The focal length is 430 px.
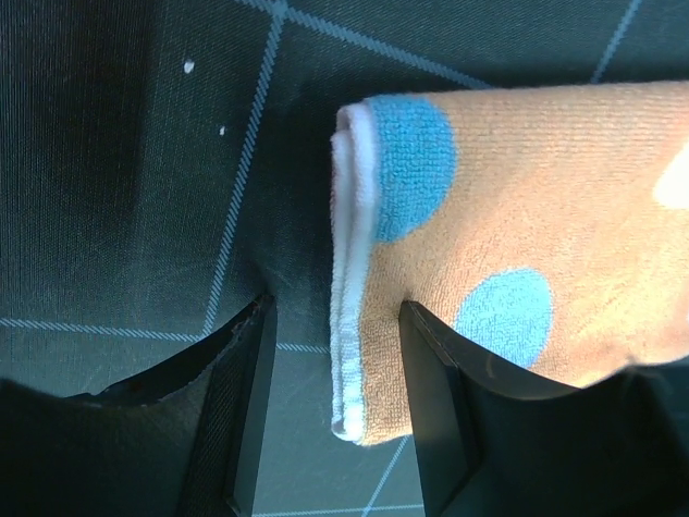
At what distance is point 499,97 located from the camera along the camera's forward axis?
4.49 inches

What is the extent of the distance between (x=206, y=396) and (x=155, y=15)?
9.2cm

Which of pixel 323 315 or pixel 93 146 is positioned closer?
pixel 93 146

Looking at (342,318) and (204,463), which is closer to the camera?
(204,463)

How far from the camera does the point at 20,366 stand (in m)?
0.14

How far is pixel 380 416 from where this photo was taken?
152mm

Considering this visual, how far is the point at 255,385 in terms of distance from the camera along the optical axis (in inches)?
4.39

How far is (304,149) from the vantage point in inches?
5.11

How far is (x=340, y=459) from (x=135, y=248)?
140mm

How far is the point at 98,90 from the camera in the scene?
0.11m

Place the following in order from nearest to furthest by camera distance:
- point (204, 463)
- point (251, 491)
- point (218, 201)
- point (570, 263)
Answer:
point (204, 463) → point (251, 491) → point (218, 201) → point (570, 263)

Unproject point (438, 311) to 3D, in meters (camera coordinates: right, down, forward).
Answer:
(0.032, 0.018, 0.145)

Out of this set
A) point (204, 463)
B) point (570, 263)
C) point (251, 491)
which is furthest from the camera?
point (570, 263)

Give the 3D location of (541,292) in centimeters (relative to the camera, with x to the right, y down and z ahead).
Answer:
(7.2, 1.2, 15.5)

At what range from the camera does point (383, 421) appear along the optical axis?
154 mm

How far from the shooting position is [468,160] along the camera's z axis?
4.44 inches

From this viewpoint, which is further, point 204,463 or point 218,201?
point 218,201

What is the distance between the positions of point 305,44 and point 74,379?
13.5cm

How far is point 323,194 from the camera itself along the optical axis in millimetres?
138

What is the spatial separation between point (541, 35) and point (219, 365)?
0.434ft

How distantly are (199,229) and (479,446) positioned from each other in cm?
10.2

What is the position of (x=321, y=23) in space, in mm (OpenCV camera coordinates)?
(-6, -63, 114)
